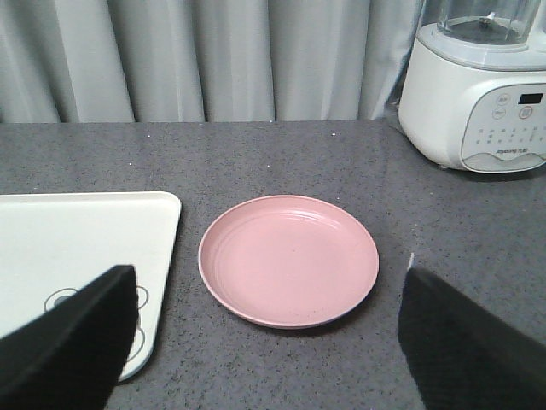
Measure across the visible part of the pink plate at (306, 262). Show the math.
Actual size ≈ 19.5 cm
Edge pixels: (199, 262), (378, 262)
Size in the image = 378 − 199 = 179 px
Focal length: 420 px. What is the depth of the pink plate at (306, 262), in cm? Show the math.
Depth = focal length × actual size ÷ size in the image = 420 × 19.5 ÷ 179 = 45.8 cm
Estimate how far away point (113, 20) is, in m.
0.679
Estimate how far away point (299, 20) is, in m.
0.700
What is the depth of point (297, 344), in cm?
40.9
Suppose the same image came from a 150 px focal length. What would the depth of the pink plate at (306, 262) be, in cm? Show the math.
Depth = focal length × actual size ÷ size in the image = 150 × 19.5 ÷ 179 = 16.3 cm
